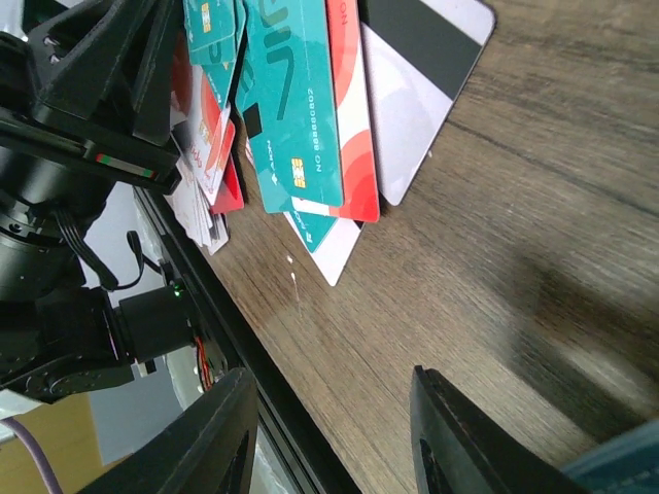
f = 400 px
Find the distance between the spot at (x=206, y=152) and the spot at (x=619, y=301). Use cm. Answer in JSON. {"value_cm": 19.9}
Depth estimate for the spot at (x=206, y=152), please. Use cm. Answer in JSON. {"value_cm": 21.9}
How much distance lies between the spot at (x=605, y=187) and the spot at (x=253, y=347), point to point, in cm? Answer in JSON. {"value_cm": 26.7}
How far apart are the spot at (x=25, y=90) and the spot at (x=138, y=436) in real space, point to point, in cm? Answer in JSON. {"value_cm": 380.6}
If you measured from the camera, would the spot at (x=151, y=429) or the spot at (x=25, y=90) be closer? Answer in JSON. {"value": "spot at (x=25, y=90)"}
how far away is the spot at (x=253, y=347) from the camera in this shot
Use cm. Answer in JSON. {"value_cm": 30.0}
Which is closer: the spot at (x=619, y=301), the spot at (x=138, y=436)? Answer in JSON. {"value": "spot at (x=619, y=301)"}
